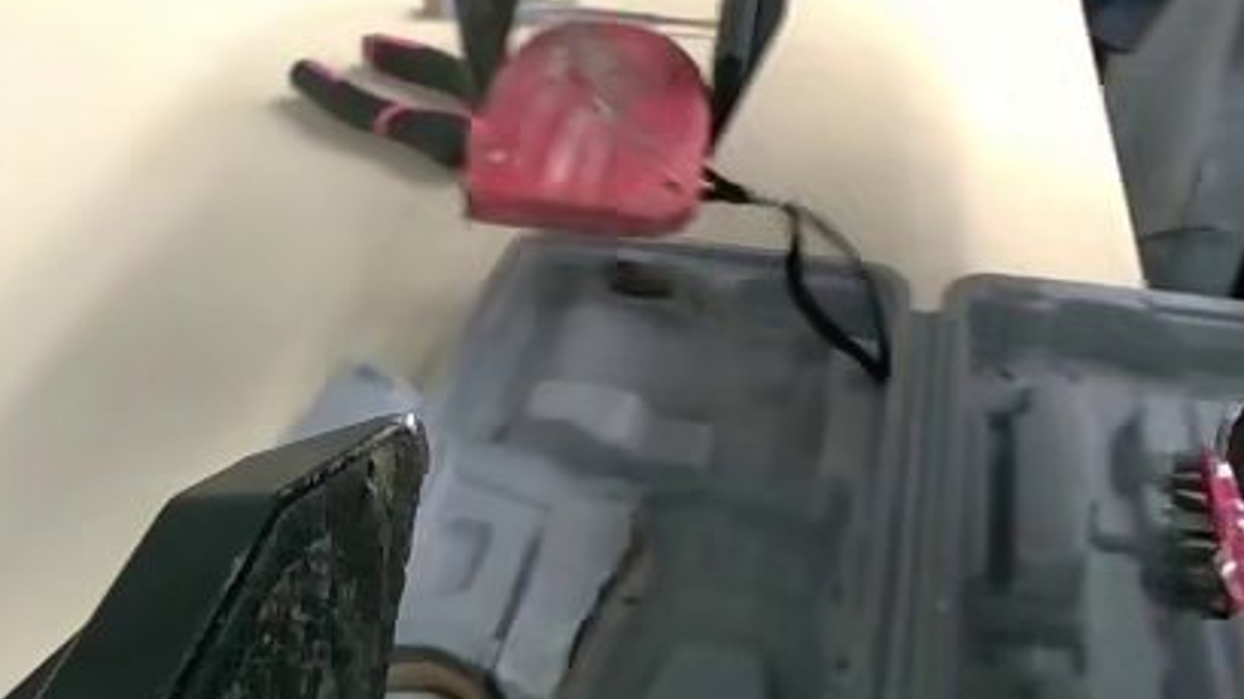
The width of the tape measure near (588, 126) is 6 centimetres.
